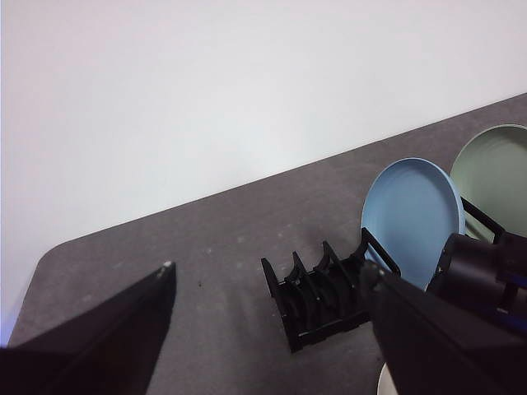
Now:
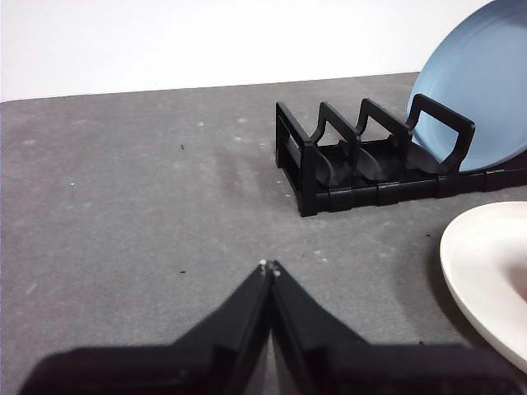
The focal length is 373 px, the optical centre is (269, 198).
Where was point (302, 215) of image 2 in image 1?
[292, 351]
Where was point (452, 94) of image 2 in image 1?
[391, 219]
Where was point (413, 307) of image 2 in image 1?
out of view
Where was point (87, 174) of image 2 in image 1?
hidden
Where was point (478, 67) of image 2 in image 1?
[404, 202]
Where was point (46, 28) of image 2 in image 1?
[74, 187]
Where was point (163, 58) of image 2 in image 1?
[169, 184]
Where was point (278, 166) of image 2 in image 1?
[272, 295]
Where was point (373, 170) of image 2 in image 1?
[337, 301]
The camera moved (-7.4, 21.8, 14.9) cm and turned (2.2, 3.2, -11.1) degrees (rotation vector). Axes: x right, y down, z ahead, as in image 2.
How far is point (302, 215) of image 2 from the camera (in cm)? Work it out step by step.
Match in image 1: (292, 351)
Lens distortion: small
Corrected for the turn = (292, 351) rotated by (-2.2, -3.2, 11.1) degrees = (240, 368)
Disparity in y = 368 - 215 = 153 px
Pixels from centre = 368 - 198 = 170 px
Depth = (focal length * move down - pixels from centre * move ahead) / disparity = (373 * 21.8 - 170 * 14.9) / 153 = (8131.4 - 2533) / 153 = 5598.4 / 153 = 36.6 cm
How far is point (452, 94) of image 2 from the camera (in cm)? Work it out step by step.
Match in image 1: (391, 219)
Lens distortion: small
Corrected for the turn = (391, 219) rotated by (-2.2, -3.2, 11.1) degrees = (361, 254)
Disparity in y = 254 - 94 = 160 px
Pixels from centre = 254 - 198 = 56 px
Depth = (focal length * move down - pixels from centre * move ahead) / disparity = (373 * 21.8 - 56 * 14.9) / 160 = (8131.4 - 834.4) / 160 = 7297 / 160 = 45.6 cm
